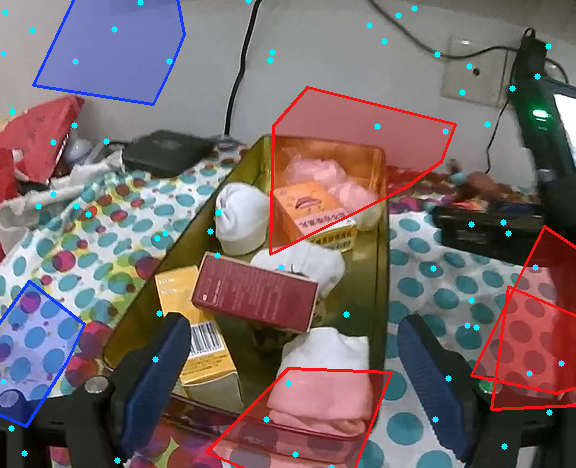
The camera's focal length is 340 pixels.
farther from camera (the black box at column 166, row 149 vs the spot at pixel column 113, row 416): The black box at column 166, row 149.
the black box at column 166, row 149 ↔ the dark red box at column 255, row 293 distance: 36 centimetres.
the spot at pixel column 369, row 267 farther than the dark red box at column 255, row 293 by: 14 centimetres.
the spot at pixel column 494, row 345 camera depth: 23 centimetres.
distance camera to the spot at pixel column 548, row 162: 13 centimetres.
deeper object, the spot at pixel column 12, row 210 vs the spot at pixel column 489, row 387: The spot at pixel column 12, row 210.
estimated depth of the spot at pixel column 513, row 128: 39 centimetres.
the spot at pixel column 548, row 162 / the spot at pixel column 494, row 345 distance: 16 centimetres.
